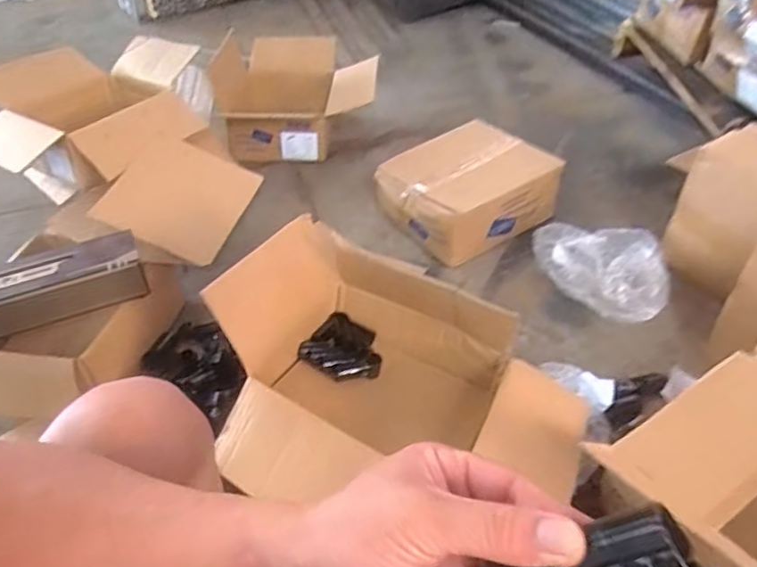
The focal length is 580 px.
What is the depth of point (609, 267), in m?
1.057
